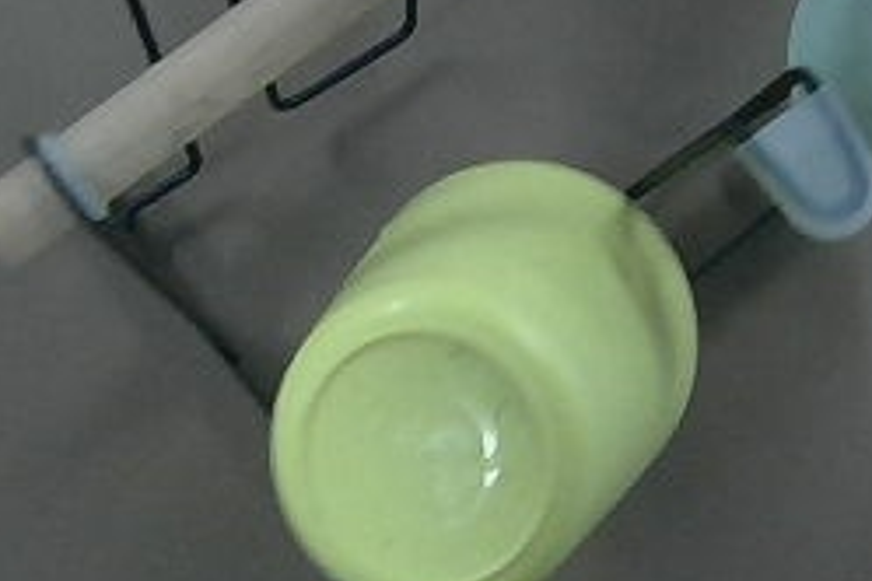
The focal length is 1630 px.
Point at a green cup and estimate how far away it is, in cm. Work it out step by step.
Pixel: (488, 383)
Edges: (349, 283), (617, 498)
Size in pixels = √((617 − 349)² + (498 − 283)²) = 344 px
Actual size ≈ 5.9 cm
Distance = focal length × actual size / size in pixels = 1630 × 5.9 / 344 = 28.0 cm
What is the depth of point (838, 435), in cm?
43.0
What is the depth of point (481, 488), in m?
0.269
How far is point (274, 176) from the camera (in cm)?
44.3
